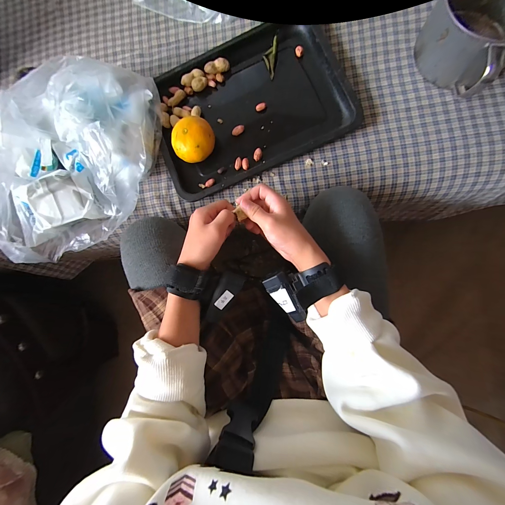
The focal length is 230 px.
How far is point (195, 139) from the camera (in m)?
0.34
